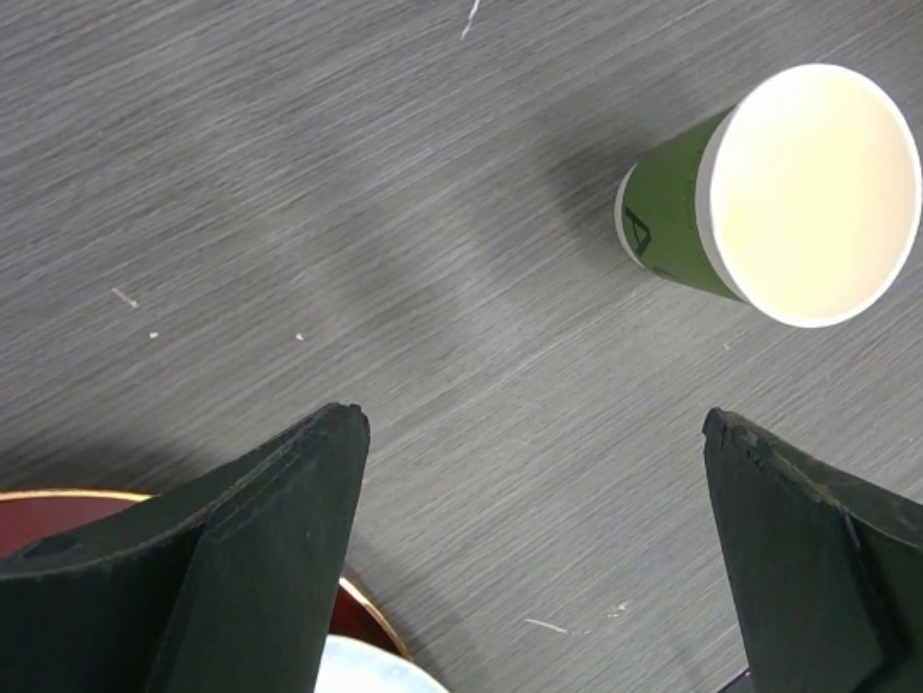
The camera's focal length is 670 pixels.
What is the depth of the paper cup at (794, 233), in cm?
23.7
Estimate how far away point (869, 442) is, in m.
0.39
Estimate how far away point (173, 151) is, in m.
0.26
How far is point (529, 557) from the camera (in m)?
0.33
